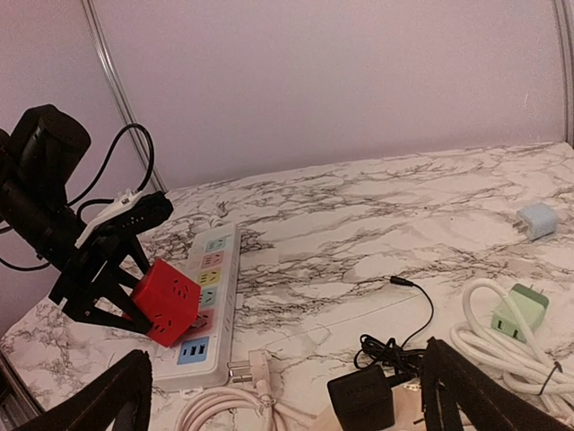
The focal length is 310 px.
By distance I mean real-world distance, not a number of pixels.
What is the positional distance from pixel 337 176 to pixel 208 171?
1.426 feet

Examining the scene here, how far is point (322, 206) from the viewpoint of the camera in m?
0.55

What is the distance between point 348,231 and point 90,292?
34.7 centimetres

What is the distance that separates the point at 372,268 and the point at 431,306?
0.313ft

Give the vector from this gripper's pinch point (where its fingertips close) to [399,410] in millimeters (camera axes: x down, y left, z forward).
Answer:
(102, -92, 101)

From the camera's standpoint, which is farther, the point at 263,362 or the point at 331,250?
the point at 331,250

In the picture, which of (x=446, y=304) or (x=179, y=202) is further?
(x=179, y=202)

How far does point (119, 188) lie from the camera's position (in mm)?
901

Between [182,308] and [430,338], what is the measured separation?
0.774ft

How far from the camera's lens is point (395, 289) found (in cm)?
31.5

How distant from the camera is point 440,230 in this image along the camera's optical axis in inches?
14.71

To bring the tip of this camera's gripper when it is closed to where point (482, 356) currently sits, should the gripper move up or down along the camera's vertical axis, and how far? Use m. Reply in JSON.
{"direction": "down", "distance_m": 0.056}

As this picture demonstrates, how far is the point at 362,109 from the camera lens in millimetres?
645

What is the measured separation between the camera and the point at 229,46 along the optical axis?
0.69 meters

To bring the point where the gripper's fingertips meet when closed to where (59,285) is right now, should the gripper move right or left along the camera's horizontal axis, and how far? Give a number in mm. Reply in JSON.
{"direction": "left", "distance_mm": 203}

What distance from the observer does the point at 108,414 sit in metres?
0.06

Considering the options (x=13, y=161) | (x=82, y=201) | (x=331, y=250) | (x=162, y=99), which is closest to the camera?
(x=13, y=161)

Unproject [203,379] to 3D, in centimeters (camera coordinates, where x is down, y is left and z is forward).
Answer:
(15.8, 7.3, 26.0)

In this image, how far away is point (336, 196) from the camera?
559 millimetres

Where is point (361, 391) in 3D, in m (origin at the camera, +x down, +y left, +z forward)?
(0.102, -0.047, 0.154)

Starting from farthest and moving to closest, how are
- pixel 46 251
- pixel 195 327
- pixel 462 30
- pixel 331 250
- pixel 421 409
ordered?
pixel 462 30 > pixel 331 250 > pixel 195 327 > pixel 46 251 > pixel 421 409

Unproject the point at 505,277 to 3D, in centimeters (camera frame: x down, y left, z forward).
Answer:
(6.9, -23.9, 26.3)

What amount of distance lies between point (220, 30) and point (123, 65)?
1.297 ft

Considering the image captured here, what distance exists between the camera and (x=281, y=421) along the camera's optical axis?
8.67 inches

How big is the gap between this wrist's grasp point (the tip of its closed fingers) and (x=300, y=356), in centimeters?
20.8

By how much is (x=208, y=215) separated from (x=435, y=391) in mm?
635
